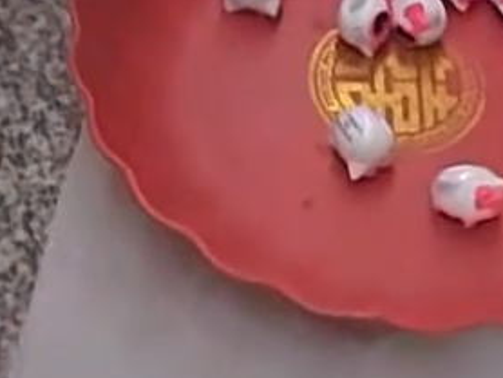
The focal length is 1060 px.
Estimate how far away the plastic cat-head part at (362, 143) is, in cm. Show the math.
Opposite edges: (356, 104), (356, 183)
True size ≈ 3.0 cm
Apparent size = 183 - 104 = 79 px
Distance from the camera = focal length * true size / apparent size = 1060 * 3.0 / 79 = 40.3 cm
